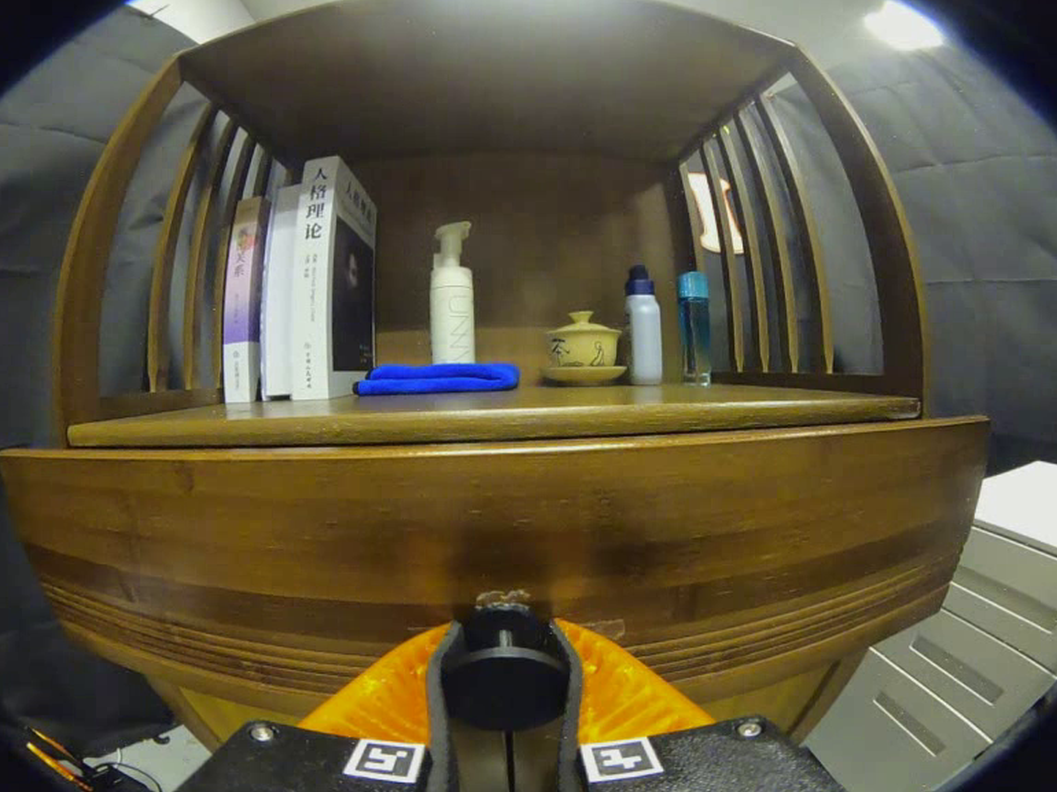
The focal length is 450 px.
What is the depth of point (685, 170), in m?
0.464
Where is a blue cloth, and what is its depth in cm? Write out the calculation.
Location: (437, 379)
Edge pixels: (357, 381), (519, 376)
Apparent span = √((519 - 357)² + (381 - 376)²) = 162 px
Real span ≈ 14.5 cm
Depth = focal length · real span / apparent span = 450 · 14.5 / 162 = 40.3 cm
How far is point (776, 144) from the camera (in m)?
0.269
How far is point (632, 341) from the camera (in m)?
0.433
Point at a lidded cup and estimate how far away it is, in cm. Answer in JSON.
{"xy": [584, 341], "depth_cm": 41.9}
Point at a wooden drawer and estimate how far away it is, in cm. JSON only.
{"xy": [492, 518], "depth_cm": 15.0}
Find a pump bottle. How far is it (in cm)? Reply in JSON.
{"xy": [452, 298], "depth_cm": 42.0}
